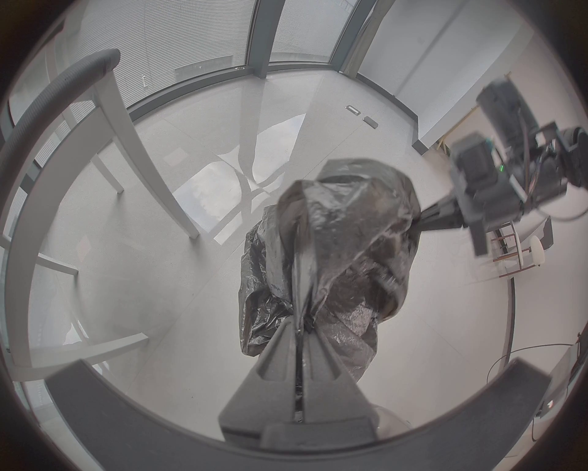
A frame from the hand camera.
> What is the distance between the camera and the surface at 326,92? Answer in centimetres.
Its depth is about 102.9 cm.
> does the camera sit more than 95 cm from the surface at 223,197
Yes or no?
No.
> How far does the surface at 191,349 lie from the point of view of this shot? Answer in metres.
That's 0.310 m.
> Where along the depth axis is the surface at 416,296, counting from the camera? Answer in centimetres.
Roughly 56.7 cm.
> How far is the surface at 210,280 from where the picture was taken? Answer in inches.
The depth is 15.4 in.
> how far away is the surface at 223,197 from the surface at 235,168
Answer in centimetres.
13.2 cm or so.
